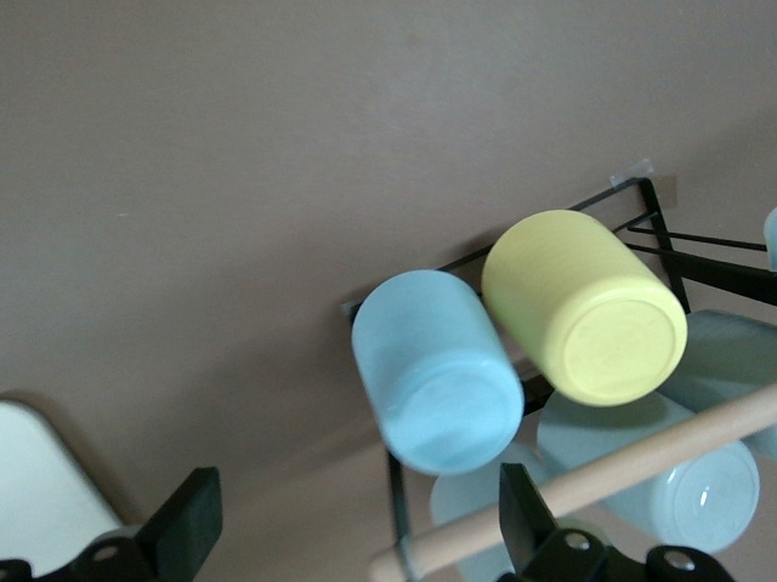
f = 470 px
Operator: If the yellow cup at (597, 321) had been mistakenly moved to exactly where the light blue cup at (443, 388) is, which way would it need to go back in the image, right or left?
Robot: right
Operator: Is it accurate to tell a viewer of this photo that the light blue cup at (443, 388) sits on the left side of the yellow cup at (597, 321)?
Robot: yes
